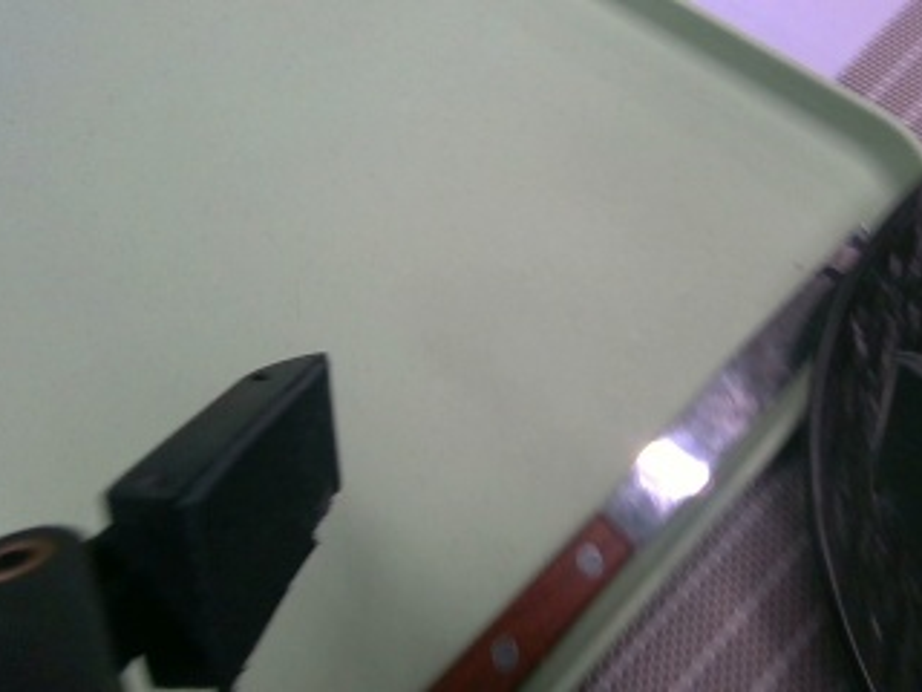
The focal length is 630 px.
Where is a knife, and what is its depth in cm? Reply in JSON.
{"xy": [675, 465], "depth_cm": 15.8}
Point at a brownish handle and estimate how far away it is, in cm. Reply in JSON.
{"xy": [528, 627], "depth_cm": 14.5}
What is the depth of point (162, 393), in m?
0.180
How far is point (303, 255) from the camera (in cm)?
19.2
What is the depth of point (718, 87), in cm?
19.7
